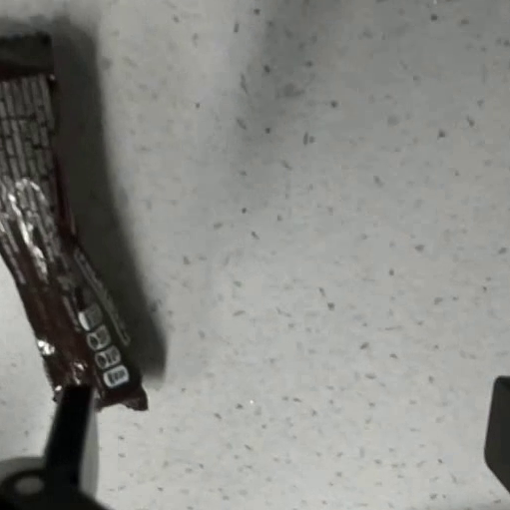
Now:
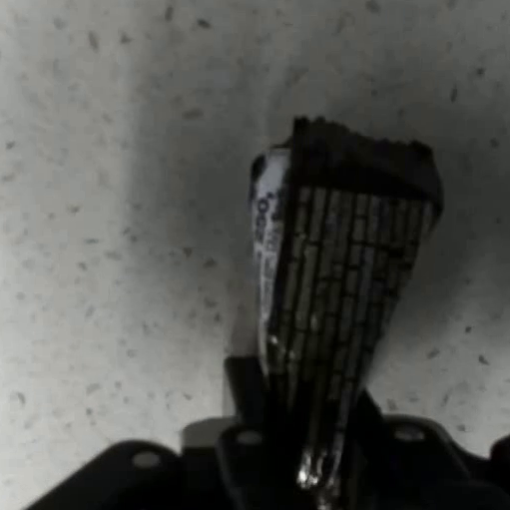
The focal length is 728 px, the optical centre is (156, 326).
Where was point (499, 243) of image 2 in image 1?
[272, 145]
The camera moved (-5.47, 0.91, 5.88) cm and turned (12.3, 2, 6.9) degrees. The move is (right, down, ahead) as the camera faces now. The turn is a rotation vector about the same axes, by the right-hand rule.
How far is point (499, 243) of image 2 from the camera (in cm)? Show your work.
Match in image 1: (272, 145)
Lens distortion: small
Without the rotation = (272, 145) rotated by (-12.3, -2, -6.9) degrees = (230, 294)
Shift in x = 230 - 499 = -269 px
Pixels from centre = 230 - 156 = 74 px
Depth = (focal length * move right - pixels from centre * move ahead) / shift = (728 * (-5.47) - 74 * 5.88) / (-269) = (-3982.16 - 435.12) / (-269) = -4417.28 / (-269) = 16.4 cm
